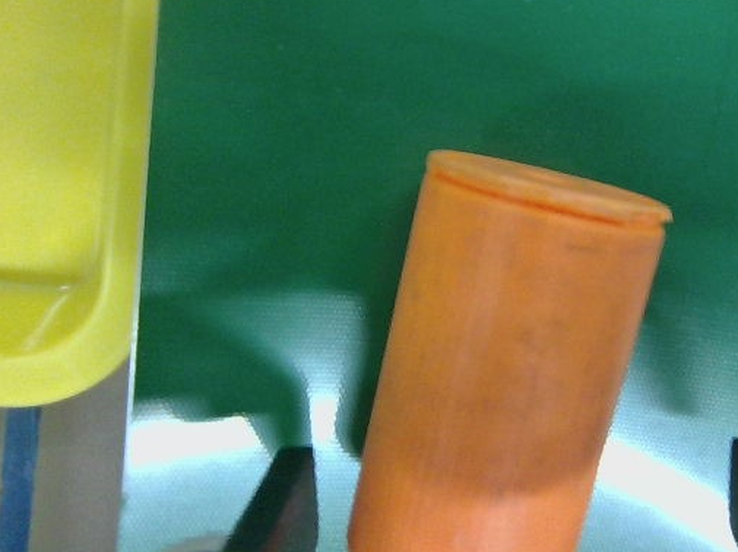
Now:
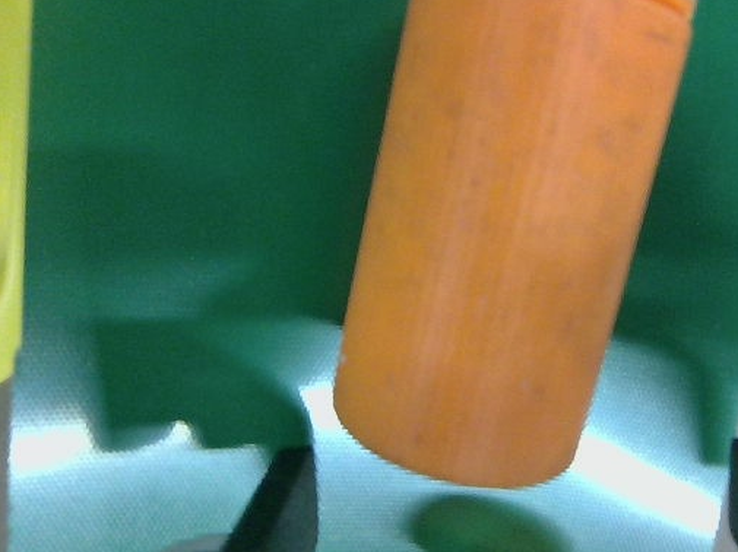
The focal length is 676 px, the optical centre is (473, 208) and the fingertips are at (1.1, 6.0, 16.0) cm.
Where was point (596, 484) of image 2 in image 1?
[617, 487]
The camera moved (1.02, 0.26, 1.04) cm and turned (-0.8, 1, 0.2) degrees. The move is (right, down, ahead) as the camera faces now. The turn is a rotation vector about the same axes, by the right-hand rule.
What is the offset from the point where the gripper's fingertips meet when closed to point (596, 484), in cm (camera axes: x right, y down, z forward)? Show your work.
Same point in image 1: (617, 487)
Lens distortion: small
Without the rotation = (617, 487) rotated by (0.8, -1, -0.2) degrees = (605, 475)
Parallax in x = 605 - 596 = 9 px, too small to triangulate
Depth by eye ~ 15.1 cm
Right of the camera = (x - centre x) * depth / focal length = (596 - 473) * 15.1 / 676 = 2.7 cm
Down from the camera = (y - centre y) * depth / focal length = (484 - 208) * 15.1 / 676 = 6.2 cm
Offset = (right, down, depth) - fingertips = (2.7, 6.2, 15.1) - (1.1, 6.0, 16.0) = (1.6, 0.2, -0.9) cm
Between the fingers? yes
